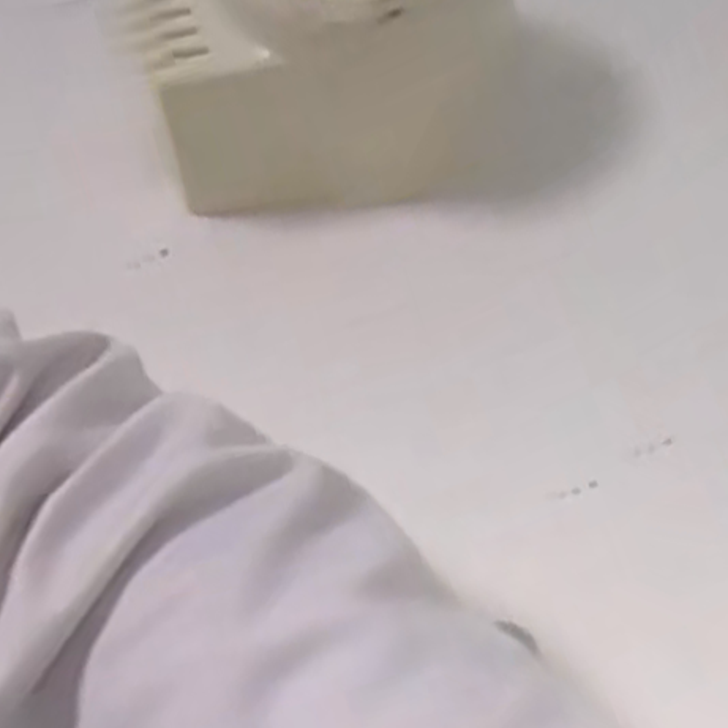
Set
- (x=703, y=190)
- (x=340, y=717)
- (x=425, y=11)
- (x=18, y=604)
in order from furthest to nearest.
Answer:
(x=703, y=190) > (x=425, y=11) > (x=18, y=604) > (x=340, y=717)

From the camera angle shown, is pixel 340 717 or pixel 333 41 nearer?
pixel 340 717

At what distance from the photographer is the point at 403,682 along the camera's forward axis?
0.555 feet

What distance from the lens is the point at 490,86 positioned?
314mm

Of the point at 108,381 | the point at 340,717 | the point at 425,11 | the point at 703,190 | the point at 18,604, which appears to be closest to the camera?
the point at 340,717

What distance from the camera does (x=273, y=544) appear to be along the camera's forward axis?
0.19 metres

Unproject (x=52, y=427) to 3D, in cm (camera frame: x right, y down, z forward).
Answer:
(-5.4, 1.1, 20.1)

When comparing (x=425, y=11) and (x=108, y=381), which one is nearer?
(x=108, y=381)

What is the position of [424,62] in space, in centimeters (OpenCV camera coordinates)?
(1.6, -7.8, 30.3)

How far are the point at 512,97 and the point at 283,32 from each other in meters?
0.07

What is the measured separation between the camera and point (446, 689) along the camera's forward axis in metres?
0.17

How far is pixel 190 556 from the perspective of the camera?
0.19 m

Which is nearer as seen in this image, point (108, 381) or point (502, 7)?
point (108, 381)

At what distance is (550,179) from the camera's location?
1.109 feet

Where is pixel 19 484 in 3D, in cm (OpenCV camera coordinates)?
(-5.7, 2.0, 19.4)

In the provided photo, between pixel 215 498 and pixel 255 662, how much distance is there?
0.04 m

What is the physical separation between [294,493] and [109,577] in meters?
0.03

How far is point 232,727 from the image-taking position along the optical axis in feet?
0.56

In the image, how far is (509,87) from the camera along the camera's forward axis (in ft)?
1.04

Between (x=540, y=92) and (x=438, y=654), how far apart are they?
20.0cm

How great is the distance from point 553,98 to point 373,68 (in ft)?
0.20

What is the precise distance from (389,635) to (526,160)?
0.19 meters

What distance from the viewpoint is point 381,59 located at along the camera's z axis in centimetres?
30.1
